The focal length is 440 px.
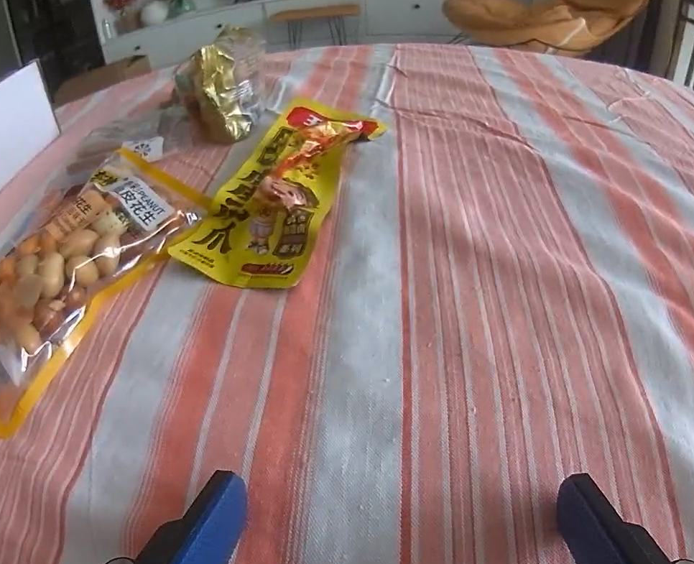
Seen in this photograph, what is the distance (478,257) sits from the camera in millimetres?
175

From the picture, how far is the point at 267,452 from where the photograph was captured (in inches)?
4.81

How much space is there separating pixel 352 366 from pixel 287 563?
6.6 centimetres

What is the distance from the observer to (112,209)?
190 mm

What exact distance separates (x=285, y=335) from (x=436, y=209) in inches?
3.68

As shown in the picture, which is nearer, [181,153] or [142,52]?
[181,153]

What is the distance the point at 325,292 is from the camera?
16.9 cm

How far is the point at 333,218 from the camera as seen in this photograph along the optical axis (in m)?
0.206

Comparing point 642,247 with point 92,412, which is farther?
point 642,247

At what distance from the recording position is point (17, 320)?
0.499 ft

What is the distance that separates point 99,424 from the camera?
13.4cm

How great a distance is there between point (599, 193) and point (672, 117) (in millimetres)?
235

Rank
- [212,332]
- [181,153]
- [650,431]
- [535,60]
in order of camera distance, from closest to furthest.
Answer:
[650,431]
[212,332]
[181,153]
[535,60]

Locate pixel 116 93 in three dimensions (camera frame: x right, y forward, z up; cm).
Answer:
(-30.4, 49.1, 25.7)

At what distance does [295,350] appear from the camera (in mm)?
149

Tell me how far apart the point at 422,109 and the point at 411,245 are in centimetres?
16.0

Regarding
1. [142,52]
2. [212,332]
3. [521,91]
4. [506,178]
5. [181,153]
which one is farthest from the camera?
[142,52]

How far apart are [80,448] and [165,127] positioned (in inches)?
9.08

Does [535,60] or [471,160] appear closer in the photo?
[471,160]

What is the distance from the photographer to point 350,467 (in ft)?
0.381

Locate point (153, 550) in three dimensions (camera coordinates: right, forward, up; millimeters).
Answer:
(-41, 72, -52)

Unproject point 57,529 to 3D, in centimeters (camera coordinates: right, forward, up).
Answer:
(-9.8, 10.5, -7.3)

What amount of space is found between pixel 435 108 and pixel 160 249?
0.214 m
